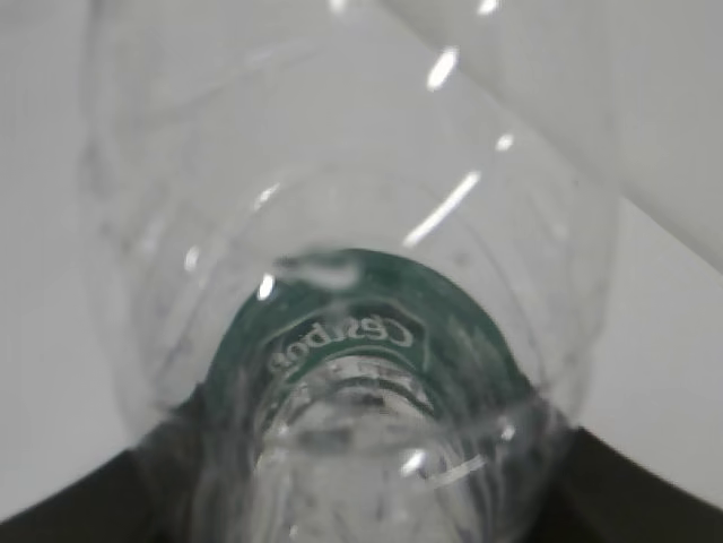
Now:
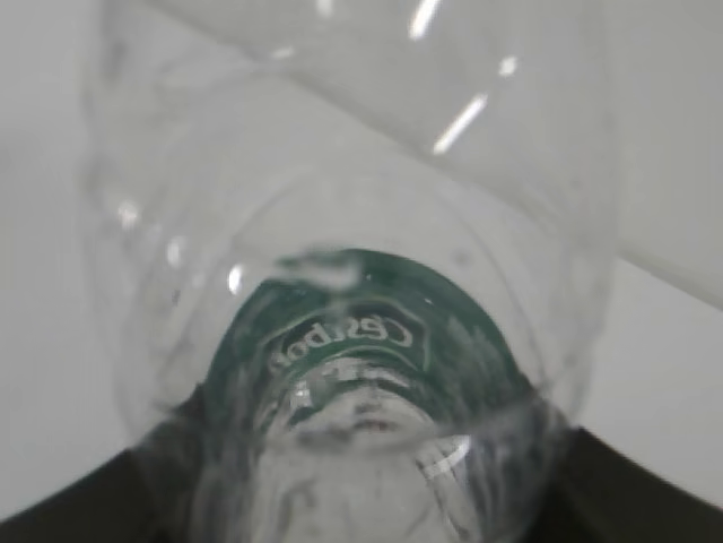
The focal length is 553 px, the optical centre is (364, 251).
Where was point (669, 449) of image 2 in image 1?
[642, 411]
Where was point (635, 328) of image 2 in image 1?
[634, 296]
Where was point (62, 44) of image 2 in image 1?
out of view
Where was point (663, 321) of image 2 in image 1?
[663, 294]
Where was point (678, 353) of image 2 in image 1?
[670, 326]
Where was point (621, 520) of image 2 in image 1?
on the gripper
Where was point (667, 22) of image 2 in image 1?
out of view
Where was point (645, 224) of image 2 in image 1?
[668, 197]
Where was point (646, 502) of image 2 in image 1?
on the gripper
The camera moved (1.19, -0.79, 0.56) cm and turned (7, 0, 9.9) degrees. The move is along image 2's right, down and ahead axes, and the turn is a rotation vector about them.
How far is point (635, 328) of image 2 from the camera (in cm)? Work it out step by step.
In image 1: (634, 296)
Lens distortion: small
Corrected for the turn = (634, 296) rotated by (-7, 0, -9.9) degrees = (647, 317)
Shift in x = 647 − 635 = 12 px
Pixels from centre = 647 − 364 = 283 px
Depth = (focal length × move right − pixels from centre × move ahead) ÷ shift = (553 × 1.19 − 283 × 0.56) ÷ 12 = (658.07 − 158.48) ÷ 12 = 499.59 ÷ 12 = 41.6 cm
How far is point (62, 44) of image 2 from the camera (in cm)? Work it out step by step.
In image 1: out of view, so can't triangulate
Estimated depth ≈ 46.2 cm
